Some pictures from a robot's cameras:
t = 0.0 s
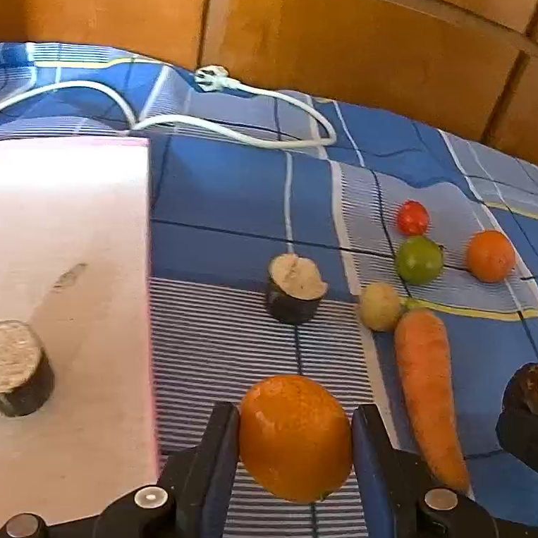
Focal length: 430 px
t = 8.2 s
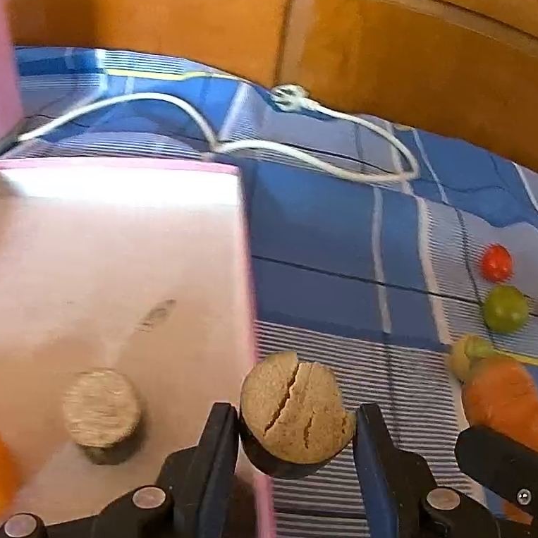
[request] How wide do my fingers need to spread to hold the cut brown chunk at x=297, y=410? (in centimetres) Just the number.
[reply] 2.7
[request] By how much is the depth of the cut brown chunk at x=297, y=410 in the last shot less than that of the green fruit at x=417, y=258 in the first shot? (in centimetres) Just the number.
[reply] 16.4
